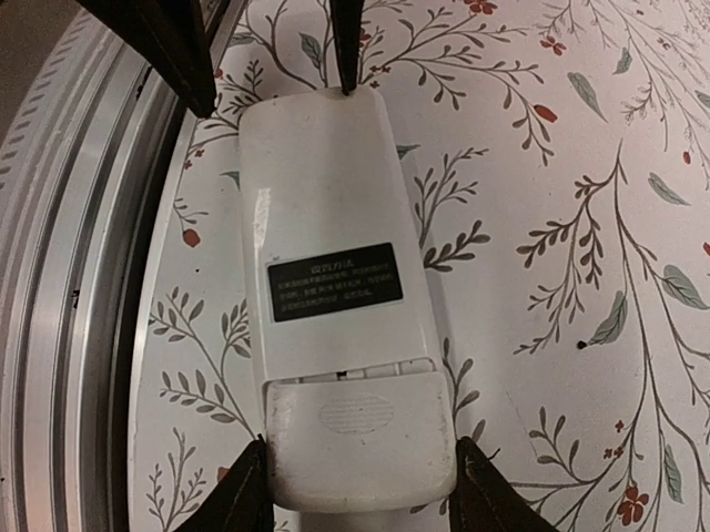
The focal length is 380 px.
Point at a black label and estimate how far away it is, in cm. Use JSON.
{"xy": [356, 277], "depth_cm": 10.6}
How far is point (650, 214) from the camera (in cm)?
12.7
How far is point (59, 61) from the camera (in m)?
0.180
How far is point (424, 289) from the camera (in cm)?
10.5
